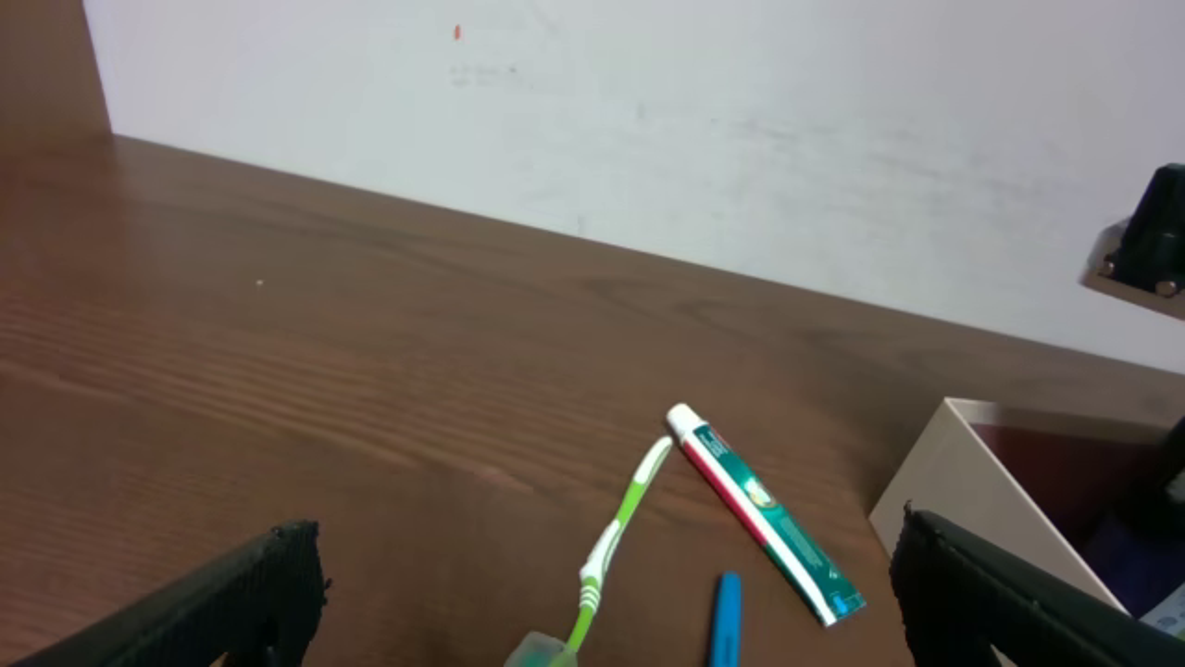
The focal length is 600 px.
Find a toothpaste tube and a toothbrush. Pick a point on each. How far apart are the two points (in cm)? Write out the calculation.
Toothpaste tube: at (834, 599), depth ~ 28.9 cm
Toothbrush: at (595, 571), depth ~ 27.7 cm
Difference across the image ~ 11.7 cm
Depth difference = 28.9 - 27.7 = 1.2 cm
Total distance = sqrt(difference across the image**2 + depth difference**2) = sqrt(11.7**2 + 1.2**2) = 11.8 cm
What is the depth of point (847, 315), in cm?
58.9
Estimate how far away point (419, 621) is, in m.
0.25
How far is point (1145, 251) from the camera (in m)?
0.21
